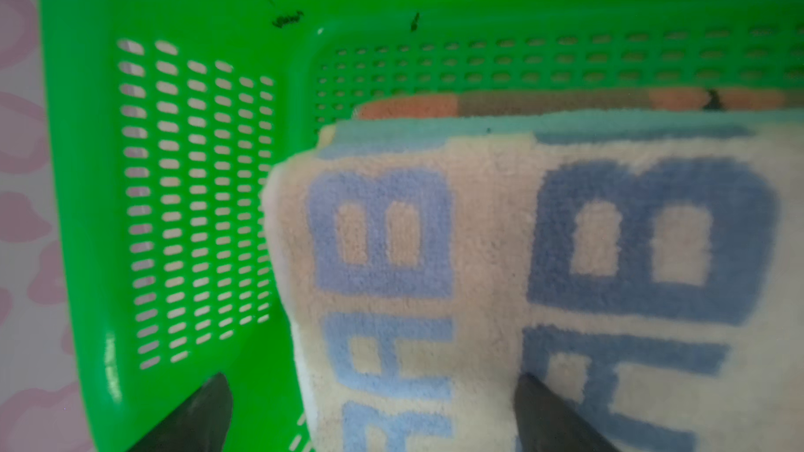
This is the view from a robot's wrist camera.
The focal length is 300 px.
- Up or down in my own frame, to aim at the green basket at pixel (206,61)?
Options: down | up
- up
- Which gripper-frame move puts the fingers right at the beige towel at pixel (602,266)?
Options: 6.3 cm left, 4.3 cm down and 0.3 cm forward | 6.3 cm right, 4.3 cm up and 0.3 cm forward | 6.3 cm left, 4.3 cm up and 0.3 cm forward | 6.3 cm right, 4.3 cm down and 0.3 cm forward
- 6.3 cm right, 4.3 cm up and 0.3 cm forward
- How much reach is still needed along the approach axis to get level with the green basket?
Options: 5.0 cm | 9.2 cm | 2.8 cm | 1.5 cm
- 9.2 cm
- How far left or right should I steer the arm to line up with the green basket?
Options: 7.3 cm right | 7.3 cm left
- 7.3 cm left
